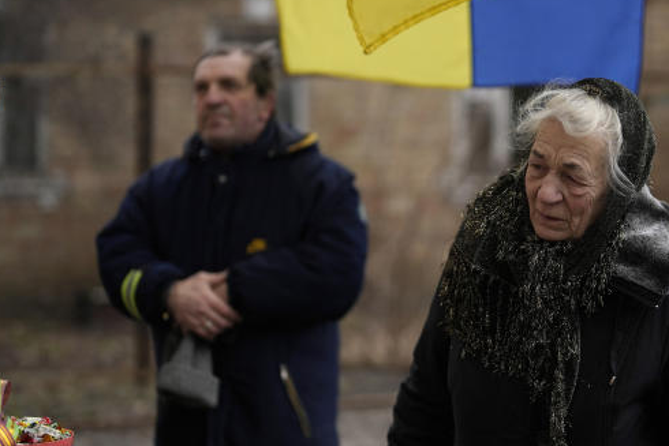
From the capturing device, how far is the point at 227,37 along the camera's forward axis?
14.8 metres

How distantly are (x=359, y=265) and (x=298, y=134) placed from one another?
48 centimetres

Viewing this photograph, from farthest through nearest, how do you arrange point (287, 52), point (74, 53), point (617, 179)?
point (74, 53) > point (287, 52) > point (617, 179)

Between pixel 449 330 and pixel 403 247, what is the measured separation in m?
6.45

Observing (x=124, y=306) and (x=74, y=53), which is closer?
(x=124, y=306)

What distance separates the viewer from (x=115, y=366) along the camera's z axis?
9.38 m

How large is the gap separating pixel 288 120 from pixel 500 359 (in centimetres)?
1177

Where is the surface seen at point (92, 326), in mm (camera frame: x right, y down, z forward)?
(-2224, 957, 12394)

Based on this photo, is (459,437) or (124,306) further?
(124,306)

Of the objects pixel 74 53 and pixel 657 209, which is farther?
pixel 74 53

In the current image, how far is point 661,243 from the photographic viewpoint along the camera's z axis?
2.65 m

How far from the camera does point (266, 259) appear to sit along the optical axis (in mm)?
3929

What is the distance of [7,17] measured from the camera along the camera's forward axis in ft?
38.1

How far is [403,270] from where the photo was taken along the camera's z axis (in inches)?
368

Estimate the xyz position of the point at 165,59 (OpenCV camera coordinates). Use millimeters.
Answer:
(-1812, -1770, 14436)

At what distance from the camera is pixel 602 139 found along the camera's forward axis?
2.70 meters

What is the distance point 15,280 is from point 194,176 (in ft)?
30.4

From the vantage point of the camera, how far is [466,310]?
2795 millimetres

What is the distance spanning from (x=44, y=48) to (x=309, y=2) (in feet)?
29.9

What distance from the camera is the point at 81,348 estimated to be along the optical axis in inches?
443

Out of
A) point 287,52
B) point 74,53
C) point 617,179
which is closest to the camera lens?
point 617,179

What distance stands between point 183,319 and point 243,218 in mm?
380

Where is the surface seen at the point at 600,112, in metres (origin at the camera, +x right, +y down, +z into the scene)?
(0.56, -0.23, 2.73)
